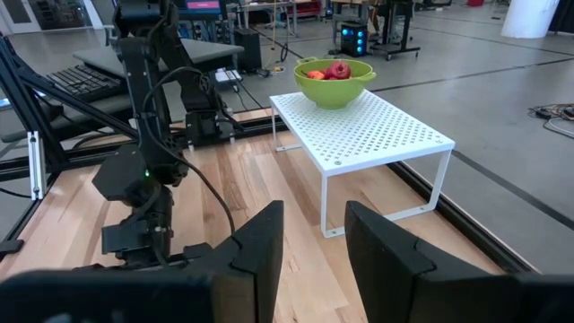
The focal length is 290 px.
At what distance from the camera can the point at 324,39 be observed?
5.219 metres

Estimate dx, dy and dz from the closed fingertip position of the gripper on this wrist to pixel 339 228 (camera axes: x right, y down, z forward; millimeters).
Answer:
(74, 93, 380)

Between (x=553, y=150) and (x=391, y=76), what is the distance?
2.222 meters

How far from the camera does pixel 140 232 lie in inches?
13.96

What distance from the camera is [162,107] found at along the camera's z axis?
17.59 inches

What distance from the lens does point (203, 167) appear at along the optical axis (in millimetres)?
674

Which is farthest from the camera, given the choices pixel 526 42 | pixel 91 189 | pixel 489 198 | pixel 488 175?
pixel 526 42

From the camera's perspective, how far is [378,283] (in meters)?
0.075

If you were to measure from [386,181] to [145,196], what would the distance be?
0.442 meters

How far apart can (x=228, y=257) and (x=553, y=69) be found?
574.7 cm

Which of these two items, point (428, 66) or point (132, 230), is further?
point (428, 66)

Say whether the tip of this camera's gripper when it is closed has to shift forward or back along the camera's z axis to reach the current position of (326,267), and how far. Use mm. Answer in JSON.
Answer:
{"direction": "forward", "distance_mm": 317}

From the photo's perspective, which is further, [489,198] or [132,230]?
[489,198]

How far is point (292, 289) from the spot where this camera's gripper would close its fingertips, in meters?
0.330

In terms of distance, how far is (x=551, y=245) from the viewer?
1.583 m

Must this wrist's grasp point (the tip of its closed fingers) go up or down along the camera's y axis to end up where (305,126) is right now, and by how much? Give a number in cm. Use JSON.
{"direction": "up", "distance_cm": 8.1}

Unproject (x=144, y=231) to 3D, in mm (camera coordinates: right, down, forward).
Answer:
(-177, 85, 355)

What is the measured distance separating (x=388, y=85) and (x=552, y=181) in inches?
86.64

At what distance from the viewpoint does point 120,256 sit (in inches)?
14.32

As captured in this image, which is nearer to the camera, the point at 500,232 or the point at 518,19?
the point at 500,232

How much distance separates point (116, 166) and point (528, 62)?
5.866 m

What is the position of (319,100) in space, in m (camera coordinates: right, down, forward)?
(0.059, -0.118, 0.555)

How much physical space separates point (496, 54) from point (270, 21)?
3956 mm

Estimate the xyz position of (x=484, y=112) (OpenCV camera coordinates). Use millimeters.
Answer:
(2073, -522, 3050)

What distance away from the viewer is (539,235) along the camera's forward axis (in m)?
1.646

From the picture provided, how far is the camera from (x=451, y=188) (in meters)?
2.023

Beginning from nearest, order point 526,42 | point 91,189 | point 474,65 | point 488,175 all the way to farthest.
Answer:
point 91,189 < point 488,175 < point 474,65 < point 526,42
